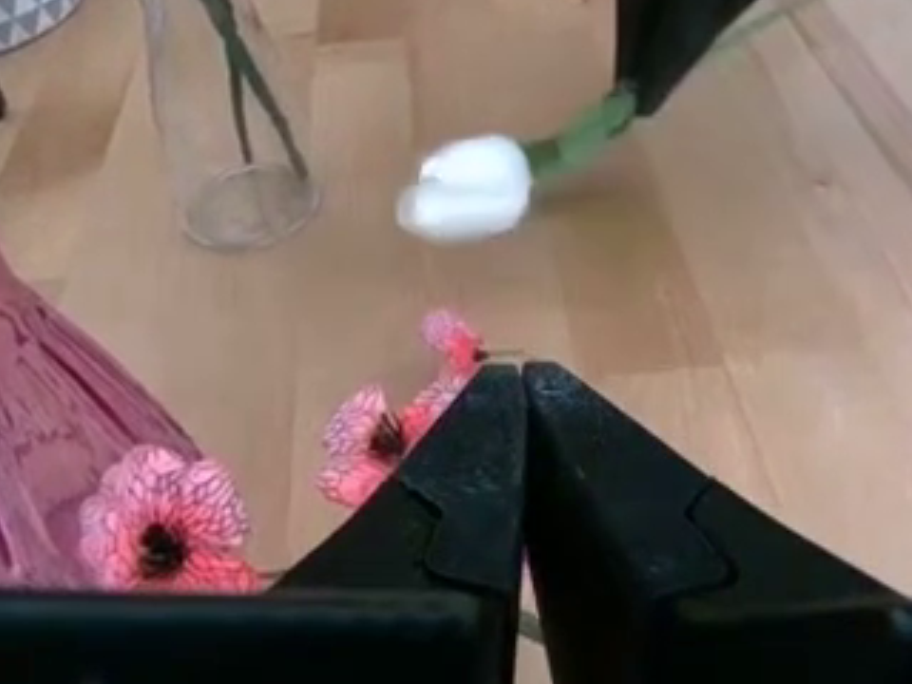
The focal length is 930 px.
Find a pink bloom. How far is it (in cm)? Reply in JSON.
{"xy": [161, 511], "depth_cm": 17.5}
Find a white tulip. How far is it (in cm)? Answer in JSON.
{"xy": [465, 203], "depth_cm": 34.7}
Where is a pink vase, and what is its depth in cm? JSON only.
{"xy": [35, 408], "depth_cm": 20.4}
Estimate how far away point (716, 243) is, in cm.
35.1
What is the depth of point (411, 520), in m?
0.068
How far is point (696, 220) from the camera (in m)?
0.362
